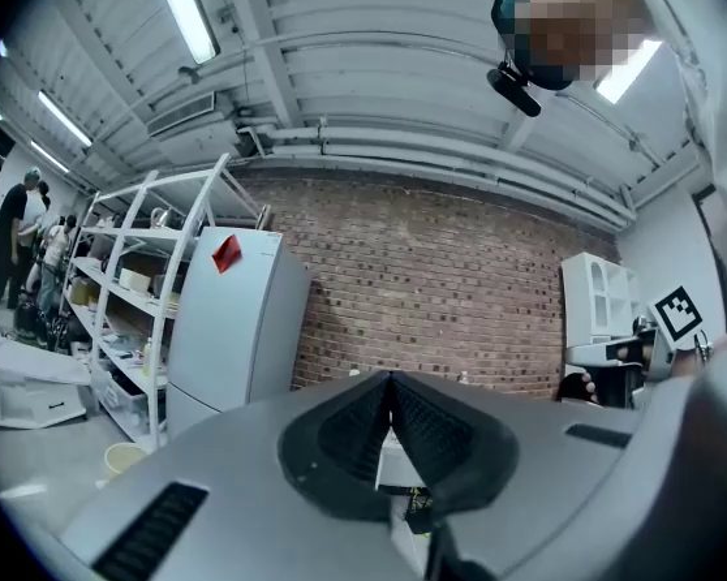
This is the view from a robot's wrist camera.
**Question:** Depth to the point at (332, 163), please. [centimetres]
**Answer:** 161.1cm

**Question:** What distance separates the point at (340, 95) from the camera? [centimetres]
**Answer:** 118.5cm

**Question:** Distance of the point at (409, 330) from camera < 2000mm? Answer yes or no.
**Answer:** yes

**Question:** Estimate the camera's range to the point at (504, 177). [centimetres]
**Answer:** 123.1cm

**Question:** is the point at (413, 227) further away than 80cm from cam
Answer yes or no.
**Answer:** yes

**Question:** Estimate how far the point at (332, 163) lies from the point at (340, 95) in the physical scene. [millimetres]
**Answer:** 602mm

